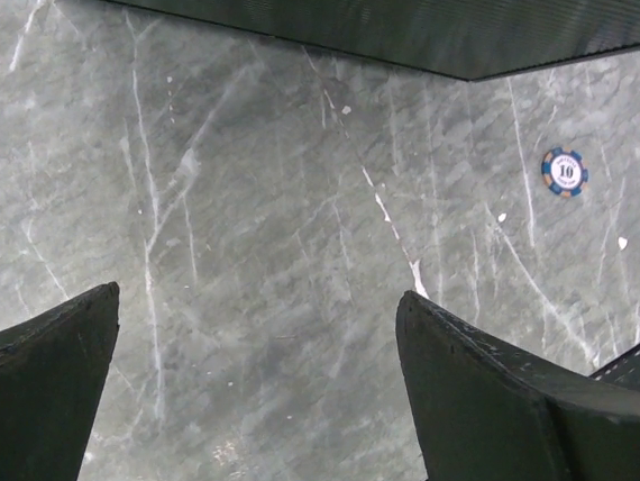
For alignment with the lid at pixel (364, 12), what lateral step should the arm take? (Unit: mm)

right: 49 millimeters

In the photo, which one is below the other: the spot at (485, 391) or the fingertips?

the spot at (485, 391)

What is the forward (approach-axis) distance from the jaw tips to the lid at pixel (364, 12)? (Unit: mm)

163 millimeters

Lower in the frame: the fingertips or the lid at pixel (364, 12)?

the fingertips

